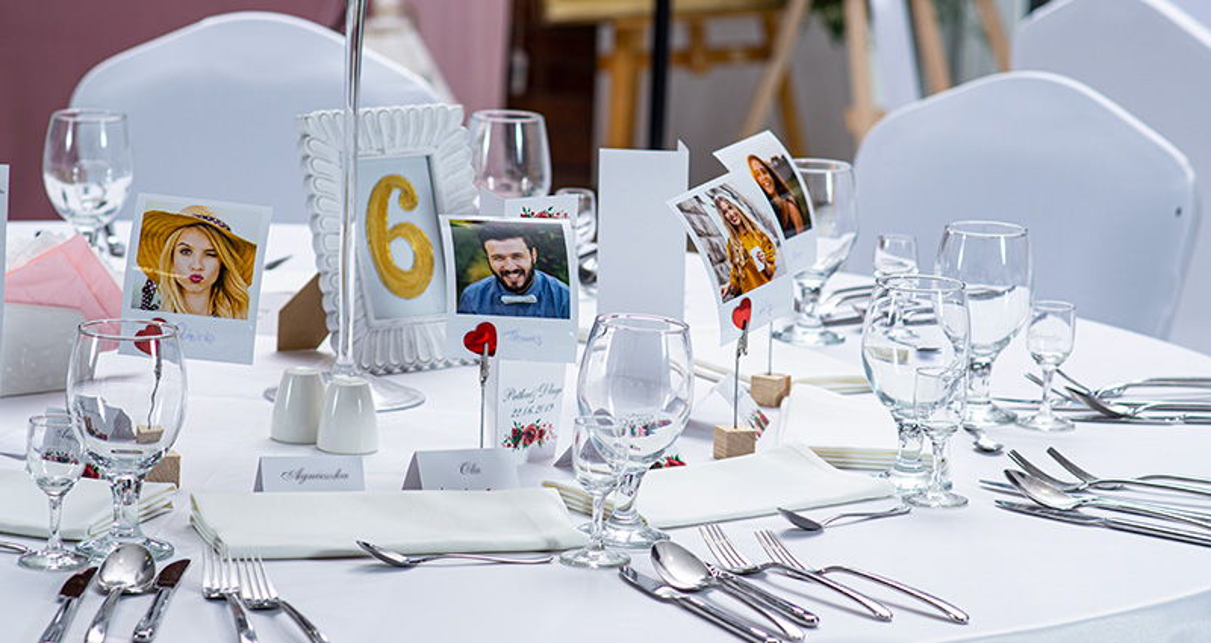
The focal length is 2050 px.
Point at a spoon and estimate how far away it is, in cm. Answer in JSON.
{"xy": [426, 559], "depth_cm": 149.1}
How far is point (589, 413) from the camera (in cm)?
150.3
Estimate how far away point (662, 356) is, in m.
1.494
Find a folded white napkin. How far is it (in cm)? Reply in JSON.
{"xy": [385, 522], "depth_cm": 154.3}
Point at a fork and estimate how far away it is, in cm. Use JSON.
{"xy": [898, 586], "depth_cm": 145.7}
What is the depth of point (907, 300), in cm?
167.7
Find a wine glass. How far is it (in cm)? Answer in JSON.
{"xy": [124, 413], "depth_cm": 147.4}
